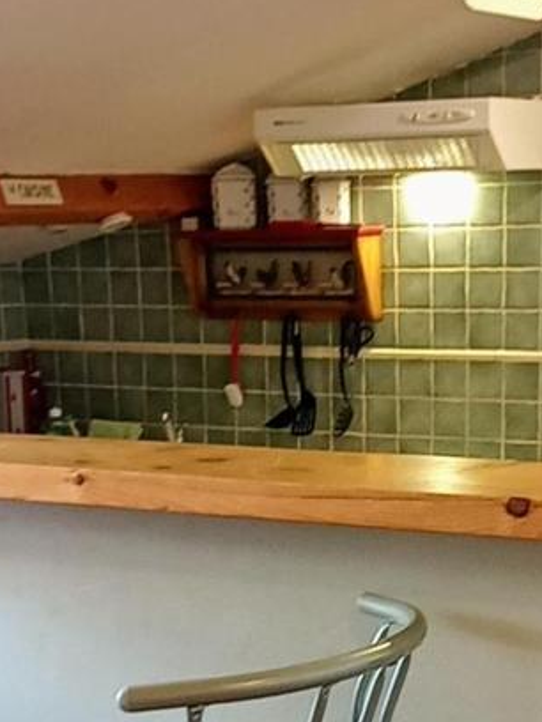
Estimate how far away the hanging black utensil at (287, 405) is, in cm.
449.2
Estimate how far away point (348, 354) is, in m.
4.391
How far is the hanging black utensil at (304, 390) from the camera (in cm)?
447.3
